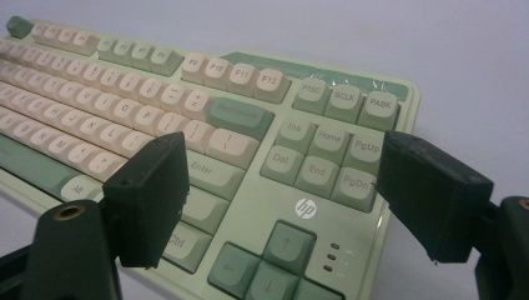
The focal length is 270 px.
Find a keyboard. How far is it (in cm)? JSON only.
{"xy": [283, 119], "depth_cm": 15.4}
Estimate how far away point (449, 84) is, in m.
0.19
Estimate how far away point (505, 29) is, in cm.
20.8
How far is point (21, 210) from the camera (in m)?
0.18
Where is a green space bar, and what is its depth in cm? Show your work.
Position in the image: (38, 169)
Edge pixels: (27, 181), (41, 153)
Size in the image = √((41 − 27)² + (181 − 153)²) = 31 px
Actual size ≈ 1.8 cm
Distance = focal length × actual size ÷ size in the image = 270 × 1.8 ÷ 31 = 15.7 cm
